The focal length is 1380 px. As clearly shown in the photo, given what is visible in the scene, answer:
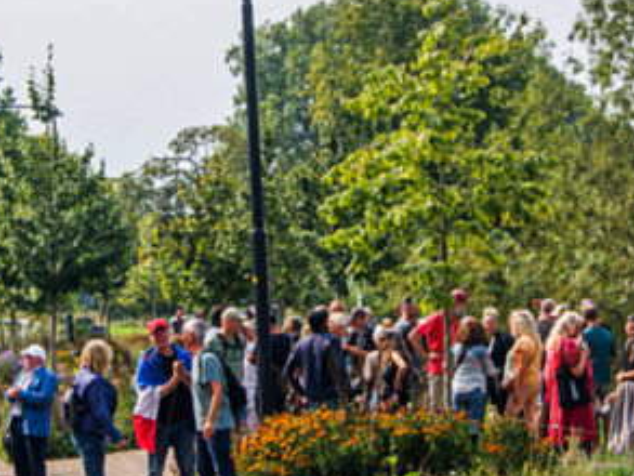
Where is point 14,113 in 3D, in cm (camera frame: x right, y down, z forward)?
(-837, -344, 3753)

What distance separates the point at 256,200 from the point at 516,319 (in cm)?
294

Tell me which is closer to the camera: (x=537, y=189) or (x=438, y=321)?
(x=438, y=321)

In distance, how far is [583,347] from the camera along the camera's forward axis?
13467 millimetres

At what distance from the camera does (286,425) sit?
41.8 feet

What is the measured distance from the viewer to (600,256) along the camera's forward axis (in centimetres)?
3030

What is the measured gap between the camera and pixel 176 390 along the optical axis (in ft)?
41.2

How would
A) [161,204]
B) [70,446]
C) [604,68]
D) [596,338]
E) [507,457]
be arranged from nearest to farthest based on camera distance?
[507,457], [596,338], [70,446], [604,68], [161,204]

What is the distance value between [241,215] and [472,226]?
18036 mm

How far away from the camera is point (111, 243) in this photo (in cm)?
2720

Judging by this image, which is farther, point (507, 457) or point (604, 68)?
point (604, 68)

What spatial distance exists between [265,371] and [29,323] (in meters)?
18.4

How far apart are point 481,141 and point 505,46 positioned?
3260cm

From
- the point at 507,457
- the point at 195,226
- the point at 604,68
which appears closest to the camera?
the point at 507,457

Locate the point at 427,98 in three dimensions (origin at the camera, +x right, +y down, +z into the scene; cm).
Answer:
(167, -212, 2107)

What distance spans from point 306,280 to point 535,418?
25.2 m

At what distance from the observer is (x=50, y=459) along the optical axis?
62.8ft

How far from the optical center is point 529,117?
44.6 meters

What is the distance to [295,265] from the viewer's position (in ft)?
130

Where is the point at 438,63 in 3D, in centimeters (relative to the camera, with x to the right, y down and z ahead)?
(183, -265, 2110)

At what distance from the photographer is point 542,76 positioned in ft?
128

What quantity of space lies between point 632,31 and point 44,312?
1471cm

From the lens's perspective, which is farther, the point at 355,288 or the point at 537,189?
the point at 355,288
